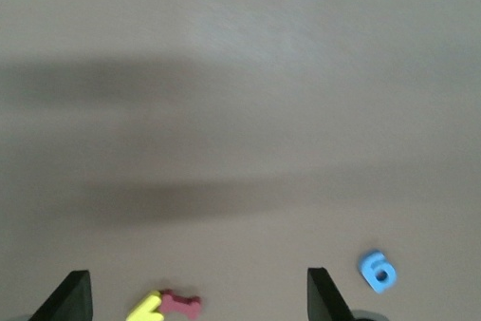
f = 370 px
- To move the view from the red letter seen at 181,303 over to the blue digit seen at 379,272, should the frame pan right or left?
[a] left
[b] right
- [b]
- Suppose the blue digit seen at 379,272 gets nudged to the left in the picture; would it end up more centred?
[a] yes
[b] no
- [a]
